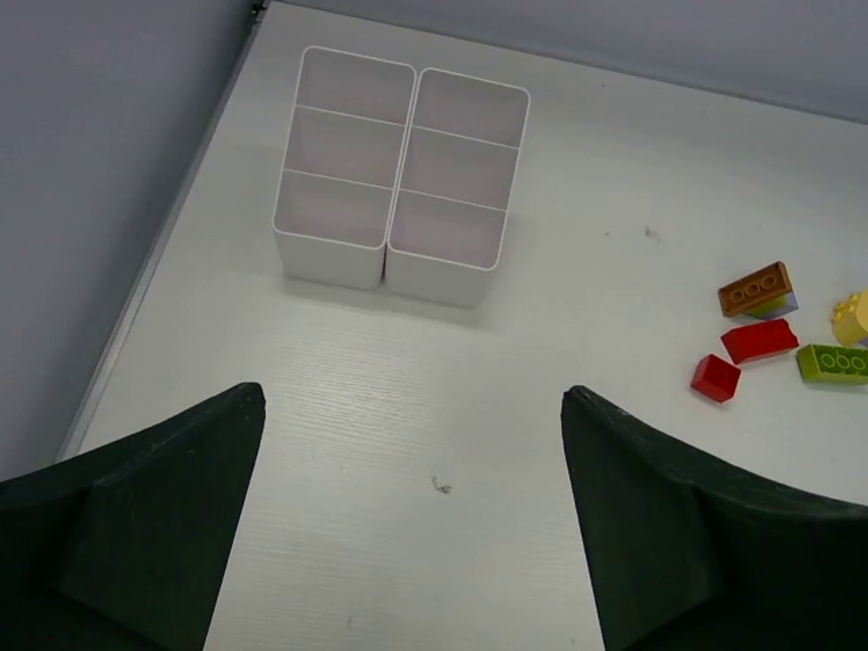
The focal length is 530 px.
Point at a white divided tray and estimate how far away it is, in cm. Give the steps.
Pixel: (347, 224)
Edge pixels: (322, 281), (360, 55)
Apparent size = √((360 - 322)² + (281 - 55)²) = 229 px
Actual size ≈ 19.3 cm
Depth = focal length · actual size / apparent size = 530 · 19.3 / 229 = 44.7 cm
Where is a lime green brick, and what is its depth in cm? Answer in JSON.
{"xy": [836, 365], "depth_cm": 49.9}
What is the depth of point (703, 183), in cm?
60.8
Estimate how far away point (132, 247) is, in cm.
50.8
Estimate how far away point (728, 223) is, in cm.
58.6
